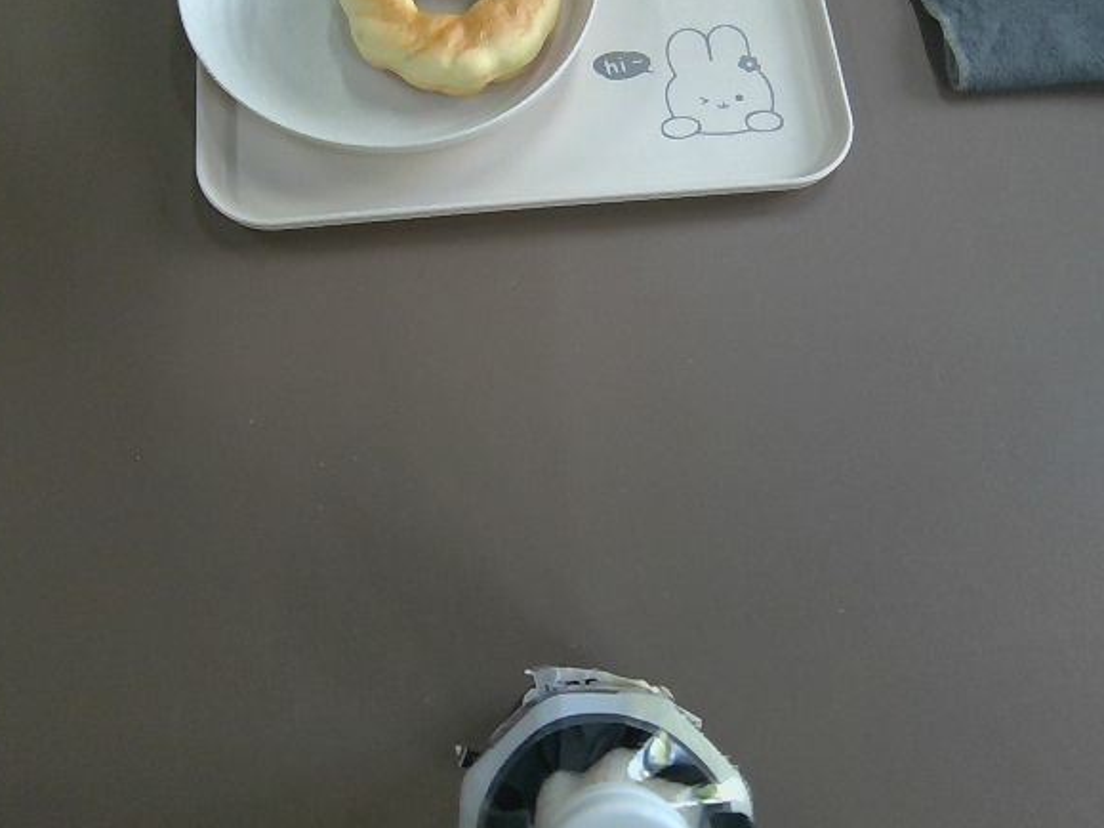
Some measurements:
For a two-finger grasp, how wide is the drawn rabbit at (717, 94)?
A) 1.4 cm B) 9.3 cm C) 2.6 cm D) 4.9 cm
D
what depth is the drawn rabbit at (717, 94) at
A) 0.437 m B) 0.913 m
A
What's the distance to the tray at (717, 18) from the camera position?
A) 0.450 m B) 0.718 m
A
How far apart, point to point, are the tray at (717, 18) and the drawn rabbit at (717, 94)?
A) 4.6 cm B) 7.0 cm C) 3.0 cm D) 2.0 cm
A
